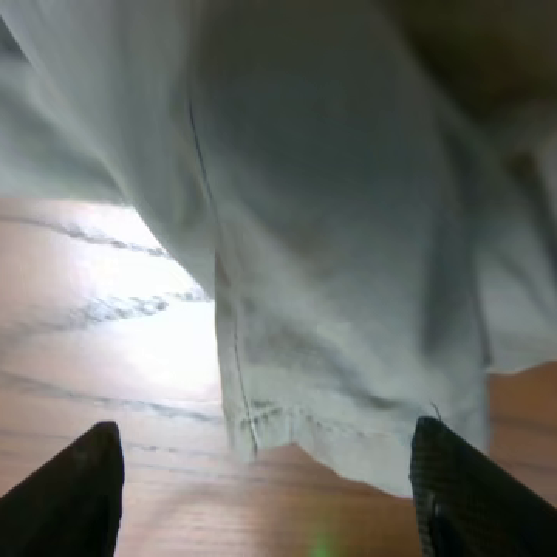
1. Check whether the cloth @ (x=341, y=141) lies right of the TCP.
yes
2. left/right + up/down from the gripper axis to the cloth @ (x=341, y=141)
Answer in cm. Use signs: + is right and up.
1.8, 5.2
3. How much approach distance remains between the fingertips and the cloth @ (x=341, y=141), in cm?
4.5
